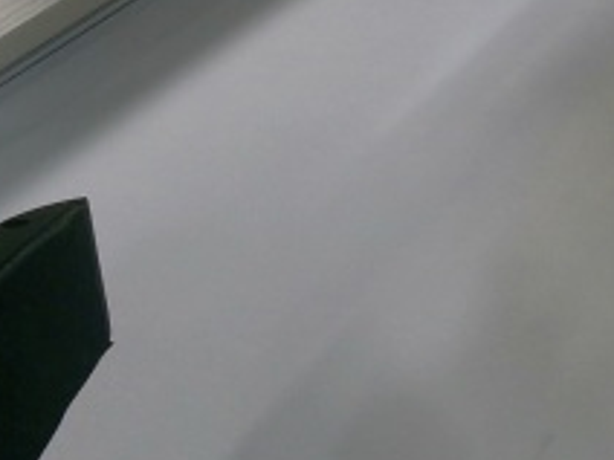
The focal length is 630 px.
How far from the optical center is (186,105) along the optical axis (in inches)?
7.81

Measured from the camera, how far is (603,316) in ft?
0.47

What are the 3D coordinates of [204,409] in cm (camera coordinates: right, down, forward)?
(-2.3, 4.1, 14.2)

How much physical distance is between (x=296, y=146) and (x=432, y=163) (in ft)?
0.13

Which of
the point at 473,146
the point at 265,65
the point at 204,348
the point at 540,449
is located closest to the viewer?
the point at 540,449

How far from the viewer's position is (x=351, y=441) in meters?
0.13

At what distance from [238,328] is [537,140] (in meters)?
0.10

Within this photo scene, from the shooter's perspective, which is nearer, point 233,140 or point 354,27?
point 233,140

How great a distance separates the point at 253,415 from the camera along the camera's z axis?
0.14 m

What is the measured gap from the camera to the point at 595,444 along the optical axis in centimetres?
12.8

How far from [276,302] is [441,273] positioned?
0.04m

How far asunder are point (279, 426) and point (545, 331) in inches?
2.56

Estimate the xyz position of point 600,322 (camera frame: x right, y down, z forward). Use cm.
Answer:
(6.9, 2.2, 14.3)

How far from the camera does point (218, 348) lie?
0.493ft

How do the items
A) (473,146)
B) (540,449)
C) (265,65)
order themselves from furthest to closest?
(265,65) > (473,146) > (540,449)

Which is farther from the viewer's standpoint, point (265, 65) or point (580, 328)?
point (265, 65)

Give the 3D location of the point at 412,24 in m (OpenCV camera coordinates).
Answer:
(0.035, -0.068, 0.208)

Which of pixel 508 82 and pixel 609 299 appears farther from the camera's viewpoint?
pixel 508 82

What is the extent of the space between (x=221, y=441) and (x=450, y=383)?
0.05 meters

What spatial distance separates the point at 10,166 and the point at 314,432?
4.84 inches

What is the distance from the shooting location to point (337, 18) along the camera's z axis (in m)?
0.21

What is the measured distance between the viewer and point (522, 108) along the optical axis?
183mm

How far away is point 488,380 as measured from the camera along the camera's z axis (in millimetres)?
138
